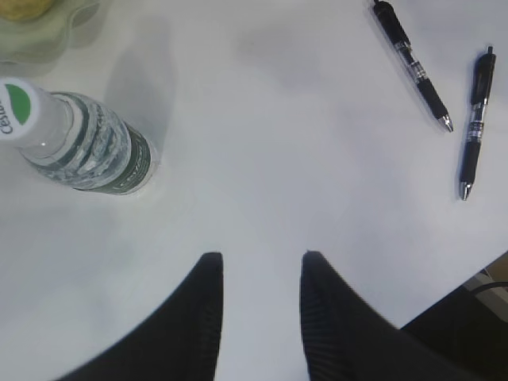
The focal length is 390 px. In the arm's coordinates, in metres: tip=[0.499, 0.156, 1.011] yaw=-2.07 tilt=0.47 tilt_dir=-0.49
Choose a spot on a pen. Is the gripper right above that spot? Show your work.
Pen: pixel (484, 67)
Where the gripper would land: (258, 237)
Error right in the image ≈ 0.209 m
Error up in the image ≈ 0.160 m
Image right, in the arm's axes = (cos(yaw), sin(yaw)) = (cos(-2.07), sin(-2.07)) = (-0.479, -0.878)
Image up, in the arm's axes = (-sin(yaw), cos(yaw)) = (0.878, -0.479)
Move = error right * image right + error up * image up = 0.209 * (-0.479, -0.878) + 0.160 * (0.878, -0.479) = (0.040, -0.260) m
Goal = tip + move = (0.499, 0.156) + (0.040, -0.260) = (0.539, -0.104) m
Length of the move = sqrt(0.040^2 + (-0.260)^2) = 0.263 m
Lined up (within 0.02 m)? 0.263 >= 0.02, so no
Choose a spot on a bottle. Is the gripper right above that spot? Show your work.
Bottle: pixel (71, 138)
Where the gripper would land: (258, 237)
Error right in the image ≈ -0.108 m
Error up in the image ≈ 0.063 m
Image right, in the arm's axes = (cos(yaw), sin(yaw)) = (cos(-2.07), sin(-2.07)) = (-0.479, -0.878)
Image up, in the arm's axes = (-sin(yaw), cos(yaw)) = (0.878, -0.479)
Move = error right * image right + error up * image up = -0.108 * (-0.479, -0.878) + 0.063 * (0.878, -0.479) = (0.107, 0.065) m
Goal = tip + move = (0.499, 0.156) + (0.107, 0.065) = (0.606, 0.221) m
Length of the move = sqrt(0.107^2 + 0.065^2) = 0.125 m
Lined up (within 0.02 m)? 0.125 >= 0.02, so no
